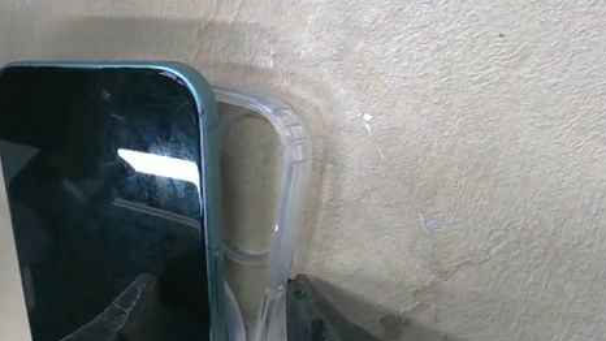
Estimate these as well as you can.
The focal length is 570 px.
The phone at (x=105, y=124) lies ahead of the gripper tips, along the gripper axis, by 0.029 meters.
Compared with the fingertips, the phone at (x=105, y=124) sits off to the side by 0.030 meters left.
